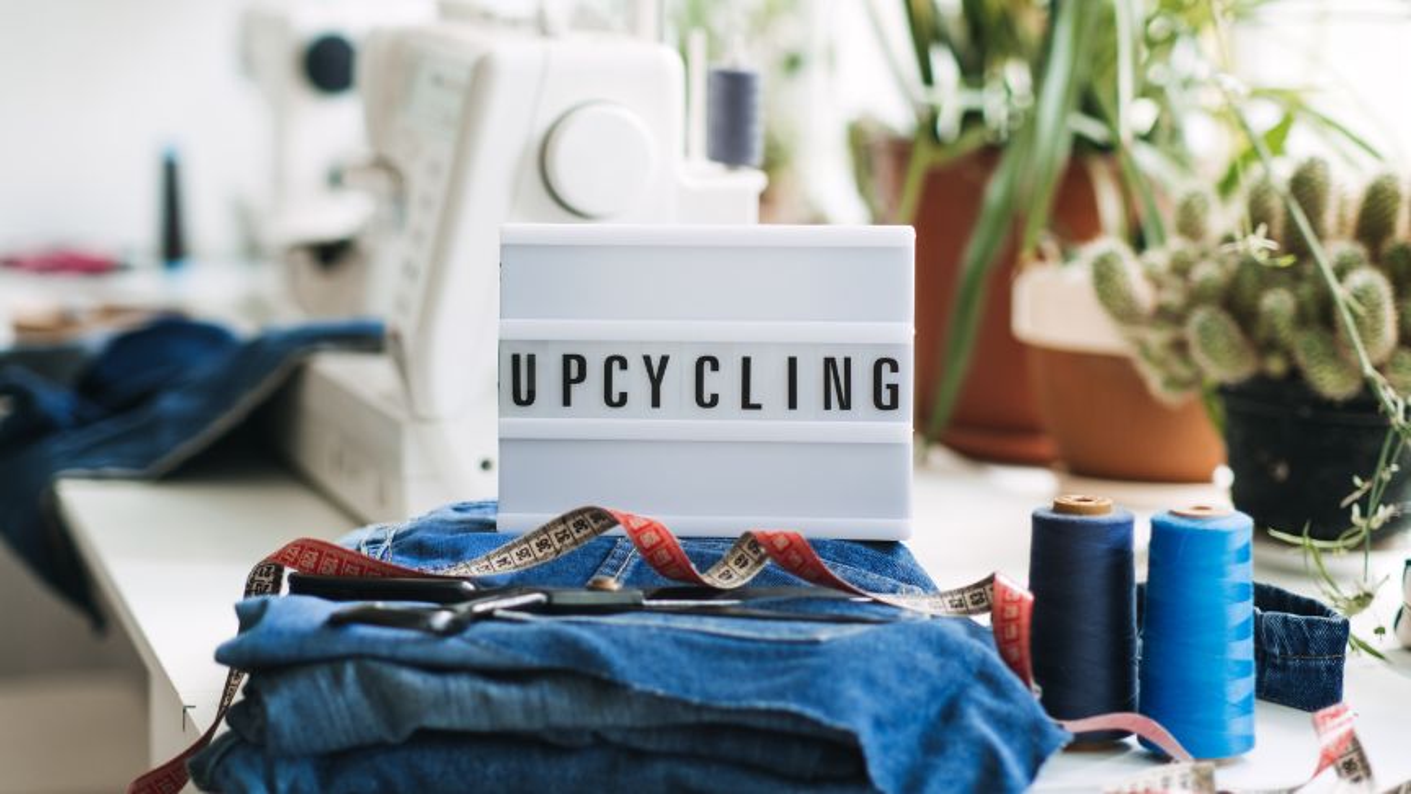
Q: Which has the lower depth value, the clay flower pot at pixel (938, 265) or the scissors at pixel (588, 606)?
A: The scissors
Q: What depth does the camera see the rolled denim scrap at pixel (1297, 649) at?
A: 111.3 cm
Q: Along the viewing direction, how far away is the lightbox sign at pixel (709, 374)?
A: 112.6 cm
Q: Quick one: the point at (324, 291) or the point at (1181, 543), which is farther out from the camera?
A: The point at (324, 291)
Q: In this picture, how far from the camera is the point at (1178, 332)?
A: 137.4 cm
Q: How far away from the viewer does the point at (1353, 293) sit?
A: 125.0 cm
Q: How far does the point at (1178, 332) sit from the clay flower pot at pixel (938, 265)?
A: 32.9 cm
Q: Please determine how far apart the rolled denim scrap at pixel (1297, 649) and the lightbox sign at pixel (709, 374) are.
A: 27.8 cm
